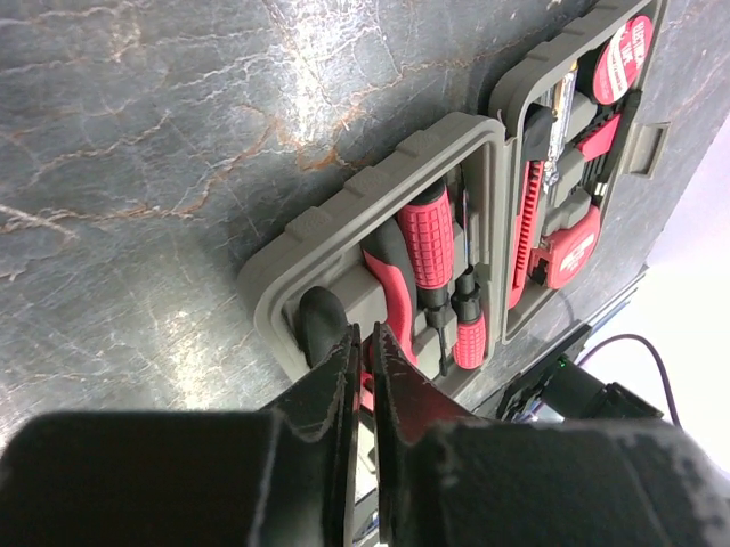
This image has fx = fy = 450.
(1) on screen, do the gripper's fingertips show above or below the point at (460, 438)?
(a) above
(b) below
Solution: a
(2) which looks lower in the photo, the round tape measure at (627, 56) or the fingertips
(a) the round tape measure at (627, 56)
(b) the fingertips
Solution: b
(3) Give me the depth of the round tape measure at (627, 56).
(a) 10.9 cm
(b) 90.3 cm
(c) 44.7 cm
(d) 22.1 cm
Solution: d
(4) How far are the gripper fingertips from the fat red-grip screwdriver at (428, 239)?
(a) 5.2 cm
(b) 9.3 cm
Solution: a
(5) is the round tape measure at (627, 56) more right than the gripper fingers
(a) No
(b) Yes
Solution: b
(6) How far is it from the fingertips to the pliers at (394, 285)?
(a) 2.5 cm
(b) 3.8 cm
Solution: b
